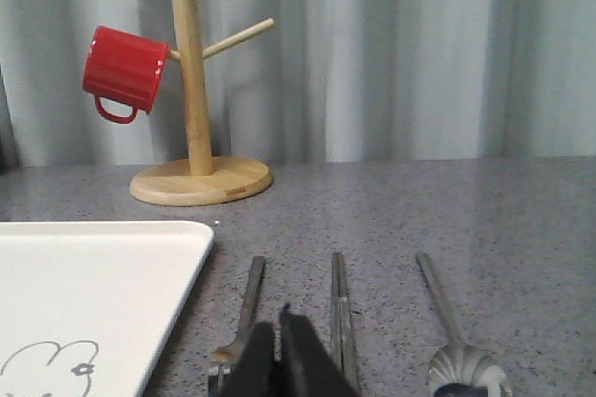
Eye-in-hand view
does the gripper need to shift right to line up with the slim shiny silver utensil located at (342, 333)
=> yes
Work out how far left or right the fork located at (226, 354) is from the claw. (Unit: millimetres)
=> left 26 mm
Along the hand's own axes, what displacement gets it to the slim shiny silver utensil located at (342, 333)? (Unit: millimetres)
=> right 36 mm, then down 110 mm, then forward 179 mm
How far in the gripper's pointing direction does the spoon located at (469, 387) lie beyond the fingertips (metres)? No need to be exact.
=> about 0.12 m
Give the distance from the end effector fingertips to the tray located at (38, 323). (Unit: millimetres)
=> about 275 mm
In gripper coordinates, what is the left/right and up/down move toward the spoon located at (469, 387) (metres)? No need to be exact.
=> right 0.09 m, then down 0.10 m
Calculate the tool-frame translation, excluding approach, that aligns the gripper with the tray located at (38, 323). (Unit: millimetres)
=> left 145 mm, then down 118 mm
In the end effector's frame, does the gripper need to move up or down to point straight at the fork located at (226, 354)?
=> down
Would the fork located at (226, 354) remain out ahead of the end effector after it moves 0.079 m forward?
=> yes
